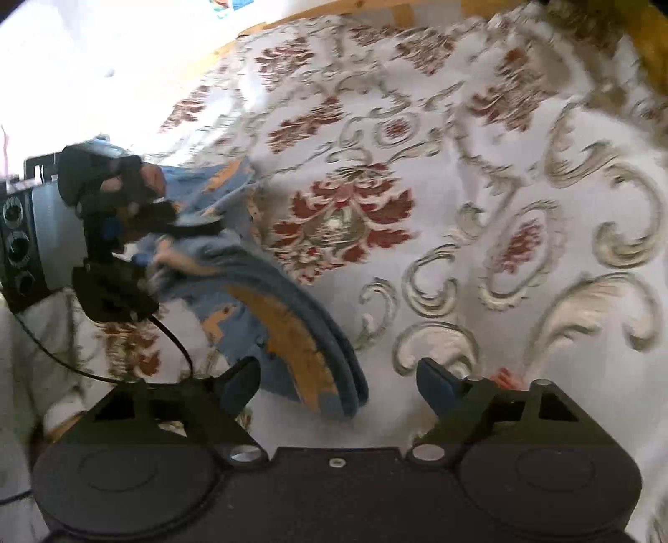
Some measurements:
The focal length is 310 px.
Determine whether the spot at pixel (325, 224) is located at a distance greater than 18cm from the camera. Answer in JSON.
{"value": true}

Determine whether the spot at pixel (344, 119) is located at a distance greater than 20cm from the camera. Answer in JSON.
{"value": true}

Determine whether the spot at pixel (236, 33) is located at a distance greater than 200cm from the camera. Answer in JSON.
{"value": false}

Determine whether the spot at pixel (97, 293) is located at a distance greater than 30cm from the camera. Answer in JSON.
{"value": false}

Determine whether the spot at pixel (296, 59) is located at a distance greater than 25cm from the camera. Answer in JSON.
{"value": true}

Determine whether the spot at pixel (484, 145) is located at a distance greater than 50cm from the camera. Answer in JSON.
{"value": false}

